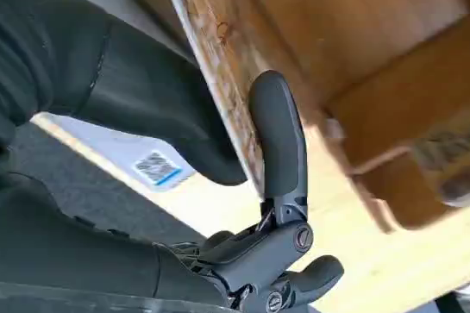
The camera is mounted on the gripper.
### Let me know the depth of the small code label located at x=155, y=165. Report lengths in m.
0.251 metres

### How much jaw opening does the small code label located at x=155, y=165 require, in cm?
2.4 centimetres

